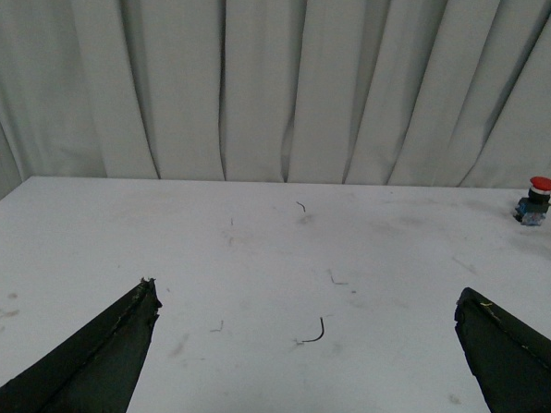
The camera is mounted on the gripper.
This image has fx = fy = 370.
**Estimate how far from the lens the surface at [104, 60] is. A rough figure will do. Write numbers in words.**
Fifty-five centimetres.

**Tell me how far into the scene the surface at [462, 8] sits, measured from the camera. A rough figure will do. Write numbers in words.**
Fifty-one centimetres.

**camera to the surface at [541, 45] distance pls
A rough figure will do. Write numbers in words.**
Fifty-five centimetres.

